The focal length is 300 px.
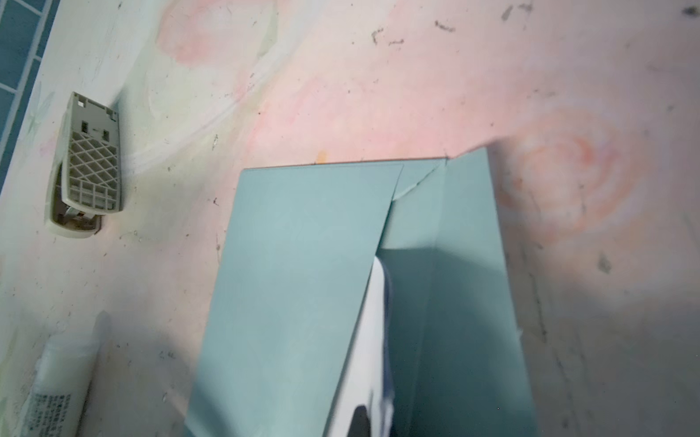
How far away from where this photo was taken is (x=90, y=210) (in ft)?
0.718

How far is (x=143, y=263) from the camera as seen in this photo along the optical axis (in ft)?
0.656

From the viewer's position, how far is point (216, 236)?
0.540ft

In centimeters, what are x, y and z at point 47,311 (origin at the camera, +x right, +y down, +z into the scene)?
(-26.1, 7.6, 27.0)

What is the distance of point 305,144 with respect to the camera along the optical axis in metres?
0.145

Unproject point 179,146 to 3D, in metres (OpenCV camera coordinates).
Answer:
(-0.111, -0.043, 0.210)

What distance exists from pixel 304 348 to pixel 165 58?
248mm

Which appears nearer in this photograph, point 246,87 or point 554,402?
point 554,402

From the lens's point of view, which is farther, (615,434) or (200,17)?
(200,17)

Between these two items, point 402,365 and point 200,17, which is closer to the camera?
point 402,365

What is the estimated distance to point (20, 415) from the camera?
0.829ft

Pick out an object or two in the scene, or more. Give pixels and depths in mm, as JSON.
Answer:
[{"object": "white folded letter", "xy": [367, 339], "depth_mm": 101}, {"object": "beige stapler", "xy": [87, 164], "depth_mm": 234}, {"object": "white glue tube", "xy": [57, 399], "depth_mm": 182}]

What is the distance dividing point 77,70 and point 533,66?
48.1 cm

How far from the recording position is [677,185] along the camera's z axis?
0.070 metres

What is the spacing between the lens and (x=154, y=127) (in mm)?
237

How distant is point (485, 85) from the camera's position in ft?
0.342

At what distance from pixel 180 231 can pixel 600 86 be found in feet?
0.670
